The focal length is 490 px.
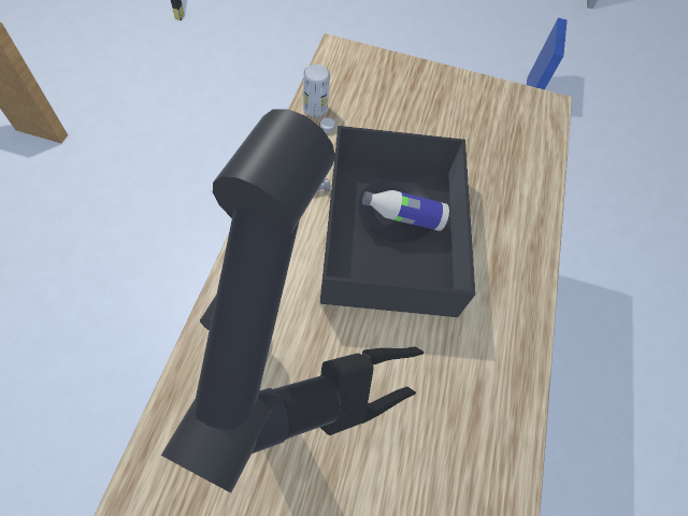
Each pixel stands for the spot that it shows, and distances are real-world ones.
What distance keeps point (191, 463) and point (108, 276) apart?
61.66 inches

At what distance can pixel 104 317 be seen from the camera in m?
1.771

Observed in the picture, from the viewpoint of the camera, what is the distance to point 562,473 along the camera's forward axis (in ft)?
5.408

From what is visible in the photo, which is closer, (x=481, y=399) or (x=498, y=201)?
(x=481, y=399)

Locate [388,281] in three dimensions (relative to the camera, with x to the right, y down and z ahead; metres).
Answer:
(0.099, 0.051, 1.085)

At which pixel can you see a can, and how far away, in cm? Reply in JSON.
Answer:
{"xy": [316, 90], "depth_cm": 122.1}

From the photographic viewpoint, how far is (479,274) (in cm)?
111.6

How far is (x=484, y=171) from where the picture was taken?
1.263 metres

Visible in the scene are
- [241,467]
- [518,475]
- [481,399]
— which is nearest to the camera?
[241,467]

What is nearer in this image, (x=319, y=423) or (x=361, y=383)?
(x=319, y=423)

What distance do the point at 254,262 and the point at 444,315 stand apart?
0.680m

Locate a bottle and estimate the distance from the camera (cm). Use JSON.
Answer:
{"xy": [409, 209], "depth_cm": 107.4}

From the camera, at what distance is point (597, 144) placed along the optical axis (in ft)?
7.841

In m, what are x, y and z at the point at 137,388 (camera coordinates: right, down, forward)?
(-0.708, 0.447, 1.661)

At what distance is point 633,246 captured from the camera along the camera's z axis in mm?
2118

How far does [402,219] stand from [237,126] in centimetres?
142.6

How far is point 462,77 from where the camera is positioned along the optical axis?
1.425m

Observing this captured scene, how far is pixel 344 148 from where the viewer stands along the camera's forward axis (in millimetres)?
1194

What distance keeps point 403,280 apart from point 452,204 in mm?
236
